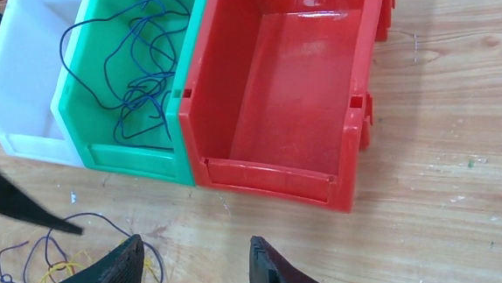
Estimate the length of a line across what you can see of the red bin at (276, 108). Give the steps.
Physical span: about 12.3 cm
Edges: (190, 67), (371, 100)
Apparent span = sqrt((371 - 190)^2 + (100 - 67)^2) = 184 px
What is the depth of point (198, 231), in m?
0.33
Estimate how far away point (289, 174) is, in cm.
25.8
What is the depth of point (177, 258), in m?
0.33
